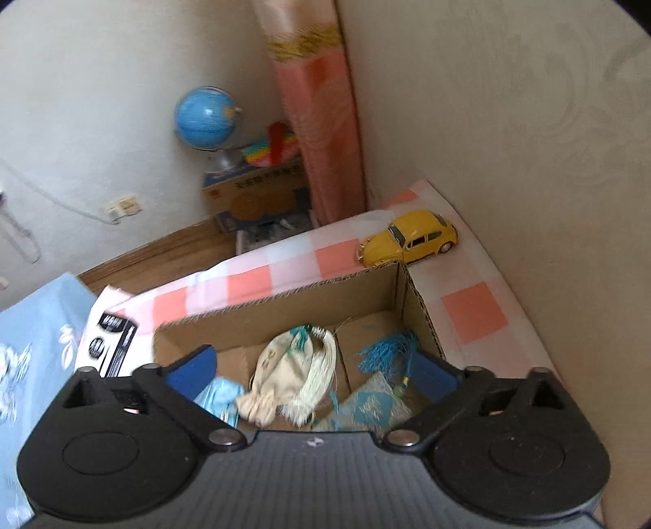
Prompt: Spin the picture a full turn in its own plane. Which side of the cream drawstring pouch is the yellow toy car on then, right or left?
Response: Right

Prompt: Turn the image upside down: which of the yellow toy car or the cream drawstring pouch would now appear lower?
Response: The yellow toy car

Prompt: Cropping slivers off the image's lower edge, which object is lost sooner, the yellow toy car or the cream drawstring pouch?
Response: The cream drawstring pouch

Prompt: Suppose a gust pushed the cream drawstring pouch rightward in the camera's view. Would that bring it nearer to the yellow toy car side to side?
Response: Yes

